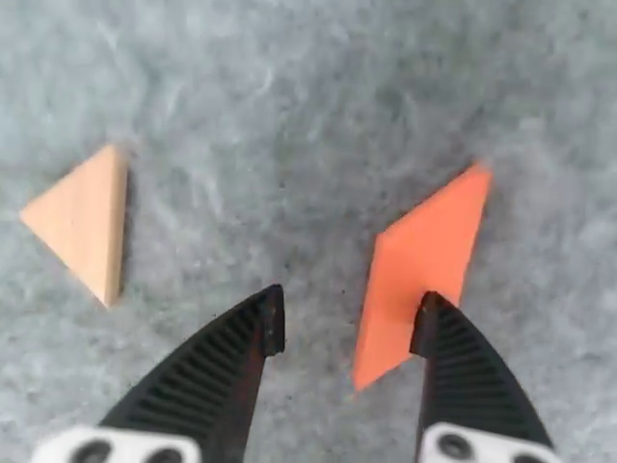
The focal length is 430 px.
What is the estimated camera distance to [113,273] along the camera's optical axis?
0.123 metres

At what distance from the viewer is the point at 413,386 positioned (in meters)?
0.139

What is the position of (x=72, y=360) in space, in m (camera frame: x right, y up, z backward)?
(-0.075, -0.039, -0.134)

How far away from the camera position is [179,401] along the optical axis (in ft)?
0.276

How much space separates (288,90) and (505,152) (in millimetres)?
62

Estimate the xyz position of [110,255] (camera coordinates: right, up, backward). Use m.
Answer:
(-0.057, -0.006, -0.120)

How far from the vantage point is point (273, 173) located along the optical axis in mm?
121

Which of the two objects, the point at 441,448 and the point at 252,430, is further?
the point at 252,430

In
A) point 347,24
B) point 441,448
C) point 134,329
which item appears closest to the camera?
point 441,448

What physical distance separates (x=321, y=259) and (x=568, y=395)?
0.306ft

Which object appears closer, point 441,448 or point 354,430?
point 441,448

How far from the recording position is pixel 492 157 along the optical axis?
12.2cm

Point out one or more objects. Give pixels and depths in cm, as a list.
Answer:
- orange parallelogram (424, 271): 12.0 cm
- small tan triangle (82, 222): 11.9 cm

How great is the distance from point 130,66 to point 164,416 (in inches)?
3.35

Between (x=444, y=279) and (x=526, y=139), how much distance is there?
0.045 meters

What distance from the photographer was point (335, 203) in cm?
12.4

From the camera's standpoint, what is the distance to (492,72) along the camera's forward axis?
0.380 ft

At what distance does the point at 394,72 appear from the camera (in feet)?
0.377
